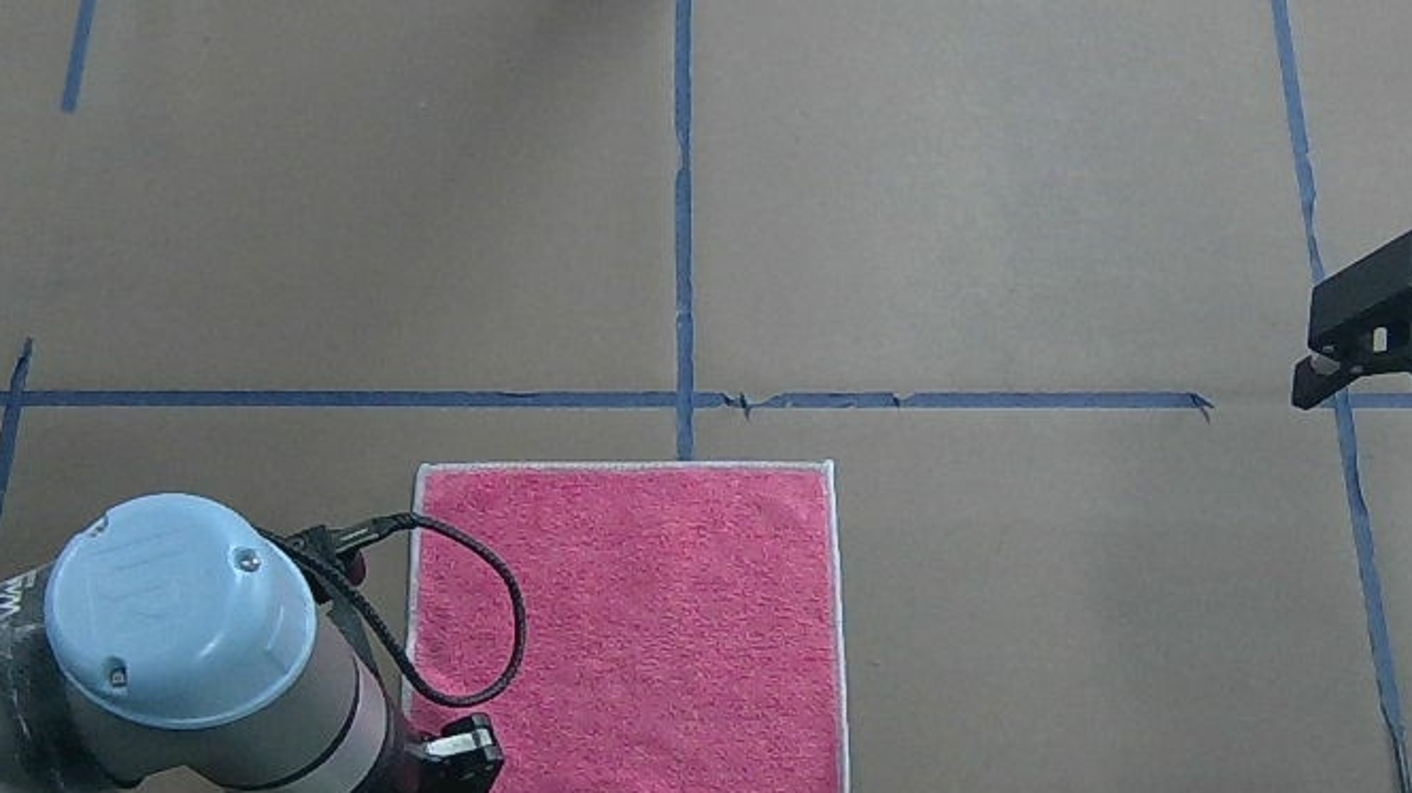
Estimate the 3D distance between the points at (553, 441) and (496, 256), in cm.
13.4
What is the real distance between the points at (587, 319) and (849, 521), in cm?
20.7
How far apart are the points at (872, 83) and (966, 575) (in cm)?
34.9
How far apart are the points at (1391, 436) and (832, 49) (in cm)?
43.3
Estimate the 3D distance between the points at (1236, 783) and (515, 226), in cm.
54.6
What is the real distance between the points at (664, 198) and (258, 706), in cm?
53.7
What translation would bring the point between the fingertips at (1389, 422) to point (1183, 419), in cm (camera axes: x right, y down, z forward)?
-1.6, -2.6, 23.9
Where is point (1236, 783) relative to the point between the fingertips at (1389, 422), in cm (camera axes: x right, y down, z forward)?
-1.1, 18.2, 16.3
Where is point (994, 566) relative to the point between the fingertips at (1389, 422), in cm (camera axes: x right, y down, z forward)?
-13.7, 6.2, 20.2
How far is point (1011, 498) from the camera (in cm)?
87.7
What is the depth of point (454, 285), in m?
0.926
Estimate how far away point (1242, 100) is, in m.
0.980
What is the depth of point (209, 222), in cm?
93.7
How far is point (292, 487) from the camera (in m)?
0.878
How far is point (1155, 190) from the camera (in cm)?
94.9
